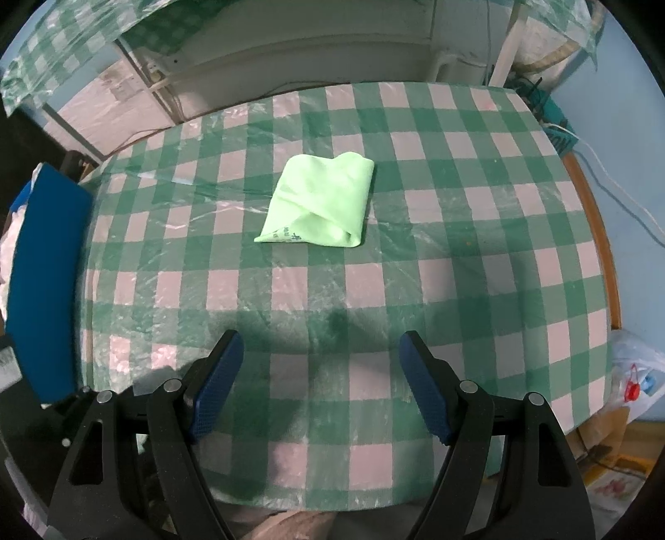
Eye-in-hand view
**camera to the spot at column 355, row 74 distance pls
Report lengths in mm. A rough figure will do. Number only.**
647

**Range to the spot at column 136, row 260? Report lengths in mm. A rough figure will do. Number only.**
220

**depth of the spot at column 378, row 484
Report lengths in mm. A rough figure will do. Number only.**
130

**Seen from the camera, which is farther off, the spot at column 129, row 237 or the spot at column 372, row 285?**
spot at column 129, row 237

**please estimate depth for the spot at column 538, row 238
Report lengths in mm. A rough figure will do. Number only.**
176

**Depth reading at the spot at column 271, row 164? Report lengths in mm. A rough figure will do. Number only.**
234

